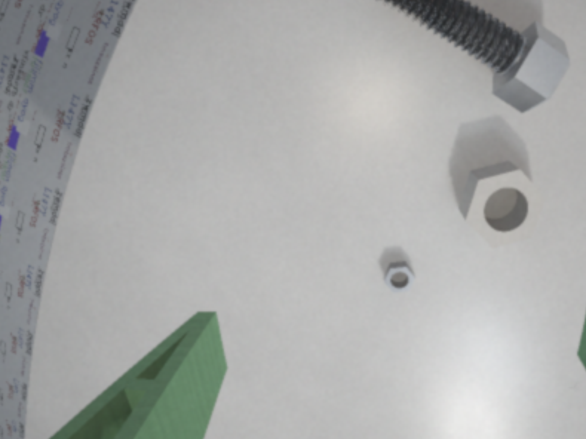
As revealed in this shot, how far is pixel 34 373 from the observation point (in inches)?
11.09

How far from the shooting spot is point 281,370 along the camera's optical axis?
24.6 cm

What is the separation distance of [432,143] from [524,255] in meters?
0.07

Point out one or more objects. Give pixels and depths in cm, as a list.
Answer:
- nut (402, 284): 21.5 cm
- bolt (482, 36): 15.2 cm

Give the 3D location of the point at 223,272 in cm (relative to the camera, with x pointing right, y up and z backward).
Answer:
(-3.5, -2.6, -23.0)

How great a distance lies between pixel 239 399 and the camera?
10.18 inches

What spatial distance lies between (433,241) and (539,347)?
0.09 m

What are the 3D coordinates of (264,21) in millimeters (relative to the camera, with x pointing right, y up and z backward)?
(-14, 84, -187)

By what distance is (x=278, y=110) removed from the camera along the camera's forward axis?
0.653ft

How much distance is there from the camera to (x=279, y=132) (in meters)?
0.20

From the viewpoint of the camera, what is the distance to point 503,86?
0.522 feet

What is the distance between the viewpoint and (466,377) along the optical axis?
0.23m

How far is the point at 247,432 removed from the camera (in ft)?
0.88
